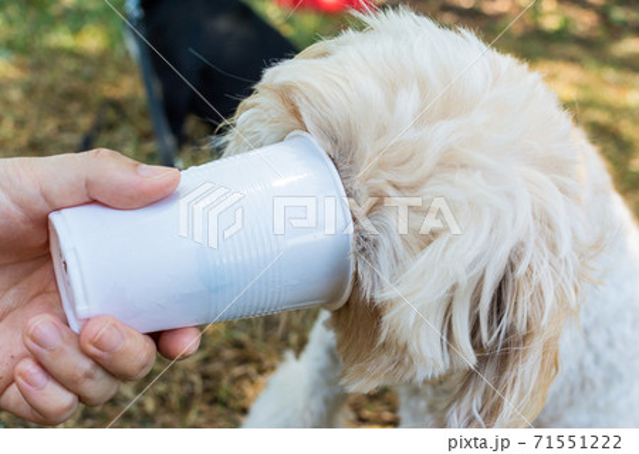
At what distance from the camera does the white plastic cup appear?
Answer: Somewhere near 327 millimeters.
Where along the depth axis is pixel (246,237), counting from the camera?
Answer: I'd say 331 millimeters.
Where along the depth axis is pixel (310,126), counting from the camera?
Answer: Maybe 367 millimeters.
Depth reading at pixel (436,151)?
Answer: 345 millimeters or so.
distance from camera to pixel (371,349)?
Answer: Somewhere near 379 millimeters.
